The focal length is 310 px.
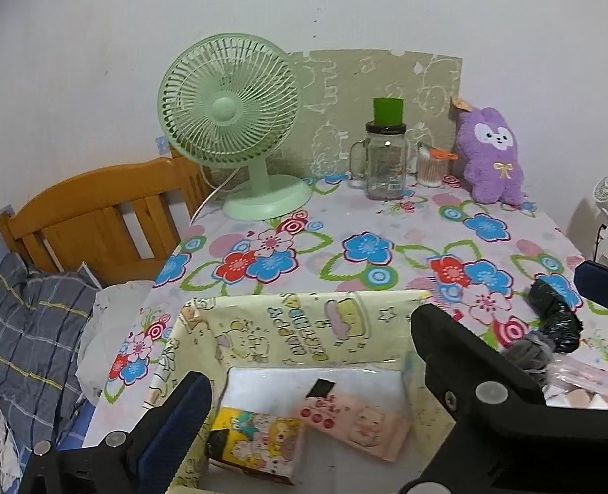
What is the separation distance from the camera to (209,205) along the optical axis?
2.069 feet

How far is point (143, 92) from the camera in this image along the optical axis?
1.879 feet

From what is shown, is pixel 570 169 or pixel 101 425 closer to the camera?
pixel 101 425

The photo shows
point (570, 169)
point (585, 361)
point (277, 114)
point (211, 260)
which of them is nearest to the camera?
point (585, 361)

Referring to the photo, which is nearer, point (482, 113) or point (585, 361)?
point (585, 361)

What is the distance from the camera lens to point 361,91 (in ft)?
1.880

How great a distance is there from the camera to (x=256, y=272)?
0.418m

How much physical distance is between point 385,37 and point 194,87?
39.0cm

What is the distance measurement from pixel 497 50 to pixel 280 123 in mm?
511

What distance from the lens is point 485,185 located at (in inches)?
19.94

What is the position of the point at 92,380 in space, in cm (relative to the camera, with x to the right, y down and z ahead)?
(-37.8, 21.2, 40.0)

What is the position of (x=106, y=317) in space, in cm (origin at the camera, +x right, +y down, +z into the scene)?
(-39.7, 12.4, 50.5)

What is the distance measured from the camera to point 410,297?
215 millimetres

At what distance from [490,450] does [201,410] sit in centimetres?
9.4

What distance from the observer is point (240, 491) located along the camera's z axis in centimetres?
17.8

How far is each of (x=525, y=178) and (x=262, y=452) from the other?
2.681 ft

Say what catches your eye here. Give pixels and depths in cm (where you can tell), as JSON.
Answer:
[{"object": "fabric box", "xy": [283, 323], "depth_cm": 23.4}, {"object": "glass mug", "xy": [382, 161]}, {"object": "green desk fan", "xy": [234, 115], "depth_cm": 39.6}, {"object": "wooden headboard", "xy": [105, 218], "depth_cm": 73.3}, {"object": "yellow pack", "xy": [256, 447], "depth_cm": 19.0}, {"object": "cotton swab jar", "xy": [433, 166], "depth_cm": 56.6}]

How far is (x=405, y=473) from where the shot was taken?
17.5cm
